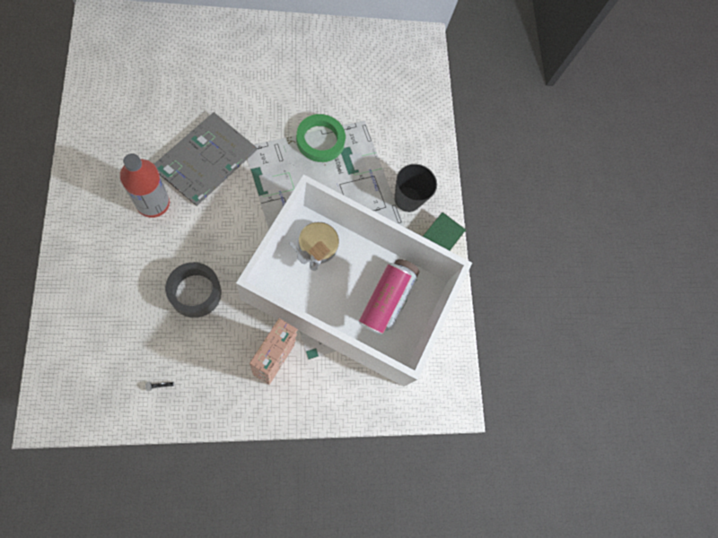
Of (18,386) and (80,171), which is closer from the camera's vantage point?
(80,171)

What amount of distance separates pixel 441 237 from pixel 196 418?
2.035 ft

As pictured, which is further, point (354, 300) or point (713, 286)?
point (713, 286)

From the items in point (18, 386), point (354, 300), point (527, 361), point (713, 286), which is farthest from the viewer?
point (713, 286)

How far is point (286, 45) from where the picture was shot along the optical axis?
1.362 metres

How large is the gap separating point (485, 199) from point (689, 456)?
1107mm

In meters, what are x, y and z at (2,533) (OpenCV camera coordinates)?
(-0.977, 0.726, 1.542)

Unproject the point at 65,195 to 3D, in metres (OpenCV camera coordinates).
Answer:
(-0.612, -0.154, 1.173)

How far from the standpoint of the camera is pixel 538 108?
2226mm

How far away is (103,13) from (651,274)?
1934 millimetres

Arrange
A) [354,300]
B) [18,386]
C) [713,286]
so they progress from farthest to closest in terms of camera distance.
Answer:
1. [713,286]
2. [18,386]
3. [354,300]

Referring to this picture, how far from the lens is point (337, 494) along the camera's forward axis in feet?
5.549

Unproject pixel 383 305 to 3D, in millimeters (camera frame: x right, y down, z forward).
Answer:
(47, 69, 1066)

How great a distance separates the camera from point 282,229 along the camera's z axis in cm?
114.2

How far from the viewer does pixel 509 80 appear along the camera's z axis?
224.9 cm

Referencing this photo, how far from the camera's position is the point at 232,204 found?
1.218m

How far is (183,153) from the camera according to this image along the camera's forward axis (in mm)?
1220

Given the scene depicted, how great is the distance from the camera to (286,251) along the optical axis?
47.16 inches

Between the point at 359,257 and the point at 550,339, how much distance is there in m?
1.012

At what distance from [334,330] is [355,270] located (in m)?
0.203

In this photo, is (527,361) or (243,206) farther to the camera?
(527,361)

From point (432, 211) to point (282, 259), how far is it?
358 mm

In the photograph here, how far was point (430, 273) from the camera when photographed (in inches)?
48.36
